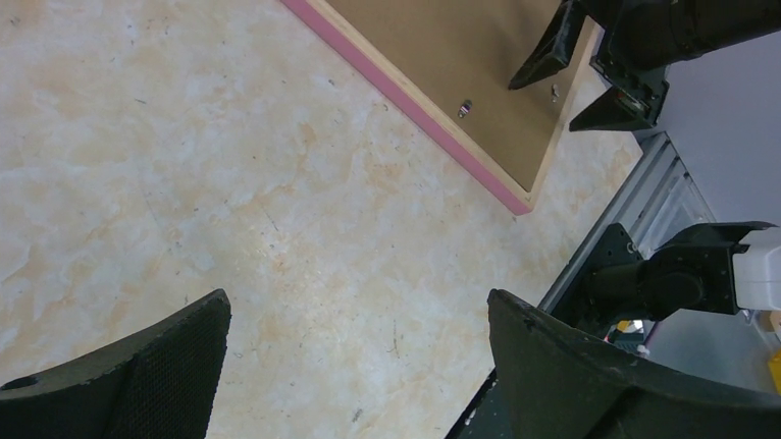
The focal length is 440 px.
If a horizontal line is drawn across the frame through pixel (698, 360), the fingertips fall above it.
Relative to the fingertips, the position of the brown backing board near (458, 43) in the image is higher.
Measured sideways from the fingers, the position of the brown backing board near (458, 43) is 10.1 cm right.
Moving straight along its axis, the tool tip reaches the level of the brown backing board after 36.7 cm.
